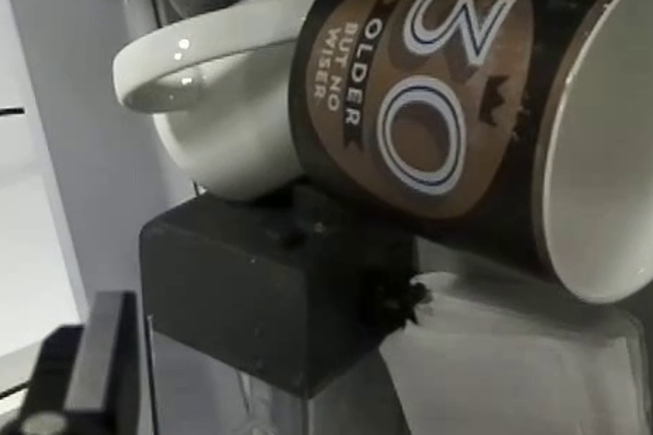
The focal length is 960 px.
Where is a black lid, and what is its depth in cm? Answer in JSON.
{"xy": [263, 293], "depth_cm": 35.0}
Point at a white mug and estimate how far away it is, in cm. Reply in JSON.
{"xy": [228, 87], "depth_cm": 33.6}
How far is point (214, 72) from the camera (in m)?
0.334
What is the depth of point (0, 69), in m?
1.104
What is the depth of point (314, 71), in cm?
27.3
